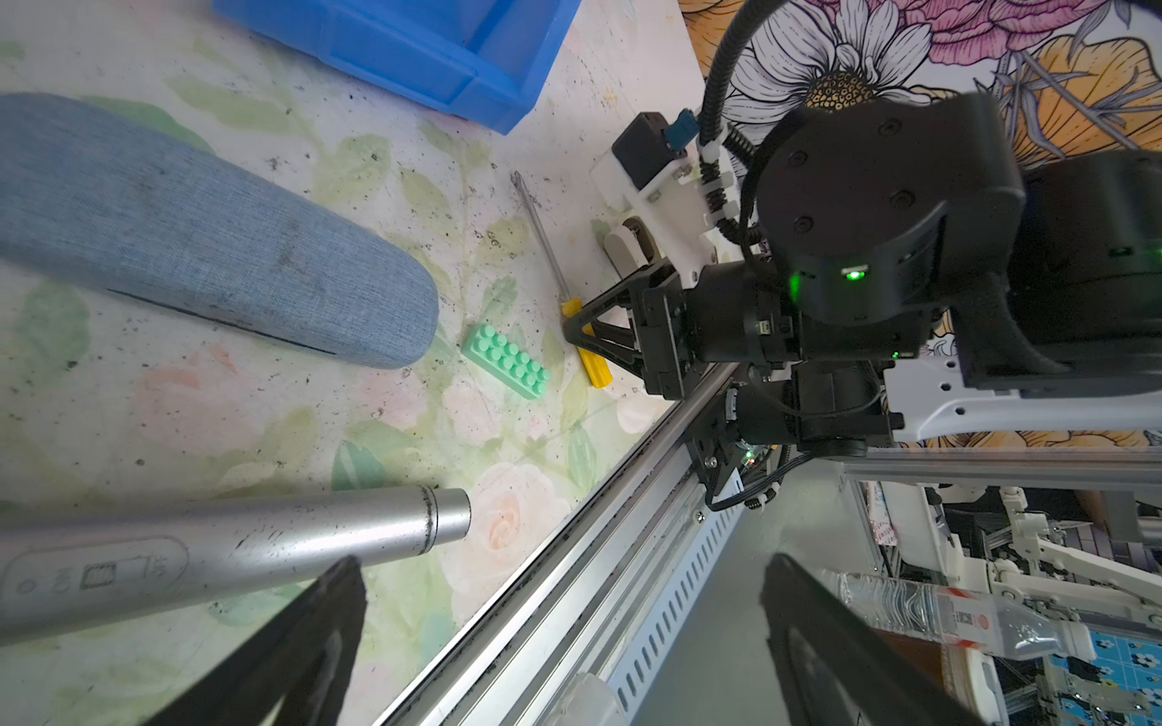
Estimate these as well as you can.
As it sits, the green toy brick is 0.016m tall.
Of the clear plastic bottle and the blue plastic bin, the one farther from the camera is the clear plastic bottle.
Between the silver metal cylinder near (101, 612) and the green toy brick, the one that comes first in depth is the silver metal cylinder.
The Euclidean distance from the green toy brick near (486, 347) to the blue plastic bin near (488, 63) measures 0.152m.
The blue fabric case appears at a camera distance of 0.138m.
